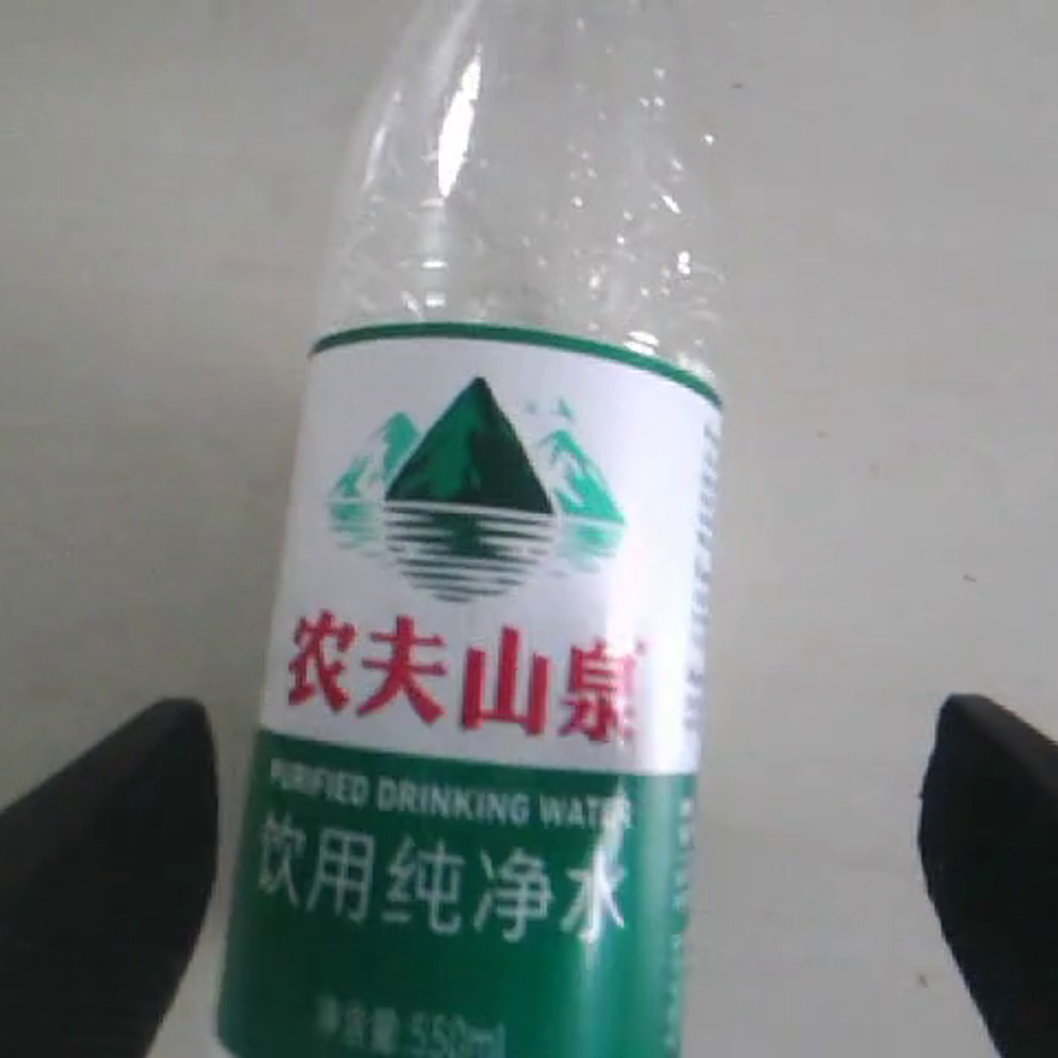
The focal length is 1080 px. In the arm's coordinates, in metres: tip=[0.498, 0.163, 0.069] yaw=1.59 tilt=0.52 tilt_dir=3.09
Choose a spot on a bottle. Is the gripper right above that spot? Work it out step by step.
Bottle: pixel (481, 706)
Going straight down, the gripper lands at: (575, 765)
Gap right in the image ≈ -0.012 m
Gap up in the image ≈ 0.007 m
Image right, in the arm's axes = (cos(yaw), sin(yaw)) = (cos(1.59), sin(1.59)) = (-0.019, 1.000)
Image up, in the arm's axes = (-sin(yaw), cos(yaw)) = (-1.000, -0.019)
Move = gap right · image right + gap up · image up = -0.012 · (-0.019, 1.000) + 0.007 · (-1.000, -0.019) = (-0.007, -0.012) m
Goal = tip + move = (0.498, 0.163) + (-0.007, -0.012) = (0.491, 0.151) m
Length of the move = √((-0.007)² + (-0.012)²) = 0.014 m
Lined up (within 0.02 m)? 0.014 < 0.02, so yes
